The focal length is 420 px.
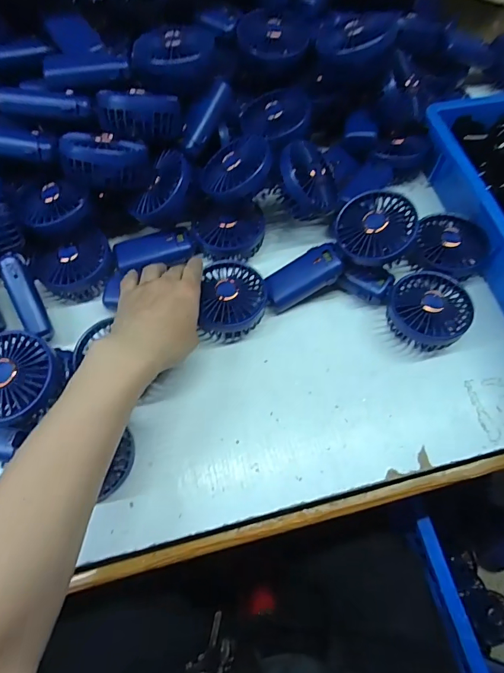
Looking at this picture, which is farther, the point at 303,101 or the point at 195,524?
the point at 303,101

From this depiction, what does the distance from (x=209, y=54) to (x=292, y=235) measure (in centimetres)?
22.3

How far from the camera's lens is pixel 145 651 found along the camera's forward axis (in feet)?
1.745

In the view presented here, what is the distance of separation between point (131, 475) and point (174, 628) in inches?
10.78

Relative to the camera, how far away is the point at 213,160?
0.499m

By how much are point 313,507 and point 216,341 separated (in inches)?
8.07

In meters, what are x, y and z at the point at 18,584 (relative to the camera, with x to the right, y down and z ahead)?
(-0.142, 0.151, 0.255)

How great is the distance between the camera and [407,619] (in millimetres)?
493

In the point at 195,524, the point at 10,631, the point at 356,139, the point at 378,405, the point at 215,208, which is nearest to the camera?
the point at 10,631

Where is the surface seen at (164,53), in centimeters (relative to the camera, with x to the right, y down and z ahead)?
(-9.4, -30.2, 45.0)

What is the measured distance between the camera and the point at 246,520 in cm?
39.8

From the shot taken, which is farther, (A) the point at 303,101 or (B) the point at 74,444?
(A) the point at 303,101

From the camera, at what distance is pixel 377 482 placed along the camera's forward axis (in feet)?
1.370

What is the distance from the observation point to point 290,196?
47.1 cm

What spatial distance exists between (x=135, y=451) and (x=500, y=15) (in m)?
0.867

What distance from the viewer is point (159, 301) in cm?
38.4

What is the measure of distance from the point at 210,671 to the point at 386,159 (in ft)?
2.153

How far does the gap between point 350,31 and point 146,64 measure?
233 millimetres

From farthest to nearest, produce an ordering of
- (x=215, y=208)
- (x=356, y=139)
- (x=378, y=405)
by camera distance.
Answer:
1. (x=356, y=139)
2. (x=215, y=208)
3. (x=378, y=405)

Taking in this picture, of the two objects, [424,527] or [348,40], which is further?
[424,527]

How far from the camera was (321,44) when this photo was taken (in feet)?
1.570

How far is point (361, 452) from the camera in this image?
0.431m

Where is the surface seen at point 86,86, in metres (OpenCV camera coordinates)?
(-0.182, -0.274, 0.463)
